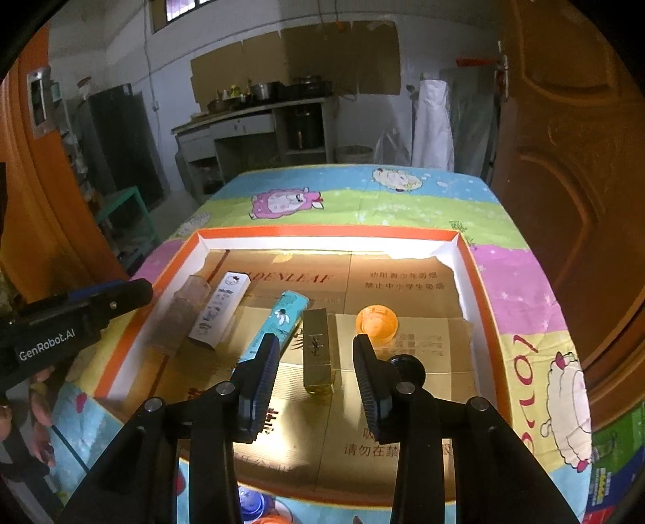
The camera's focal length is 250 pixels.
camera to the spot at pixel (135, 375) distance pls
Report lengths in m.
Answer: It's about 0.171 m away.
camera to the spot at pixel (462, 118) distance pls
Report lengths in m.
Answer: It's about 1.145 m away.
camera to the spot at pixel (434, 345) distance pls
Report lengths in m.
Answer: It's about 0.168 m away.
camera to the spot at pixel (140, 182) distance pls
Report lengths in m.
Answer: It's about 2.079 m away.
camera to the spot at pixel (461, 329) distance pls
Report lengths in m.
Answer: It's about 0.172 m away.
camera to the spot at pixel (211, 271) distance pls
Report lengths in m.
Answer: It's about 0.265 m away.
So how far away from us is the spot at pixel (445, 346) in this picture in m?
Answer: About 0.165 m from the camera.
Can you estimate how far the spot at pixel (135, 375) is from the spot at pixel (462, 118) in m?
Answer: They're about 1.818 m apart.
